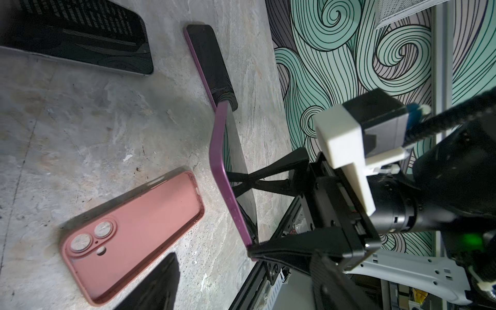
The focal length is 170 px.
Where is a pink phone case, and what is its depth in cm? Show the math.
Pixel: (137, 230)
Edges: (120, 205), (153, 260)
Span in pixels = sqrt((153 - 120)**2 + (260 - 205)**2) = 64 px
Real span ~ 7.5 cm
Distance from the camera = focal length * real span / span in pixels = 170 * 7.5 / 64 = 19.9 cm
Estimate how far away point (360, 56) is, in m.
0.534
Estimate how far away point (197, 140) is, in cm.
28.2
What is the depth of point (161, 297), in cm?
7.4
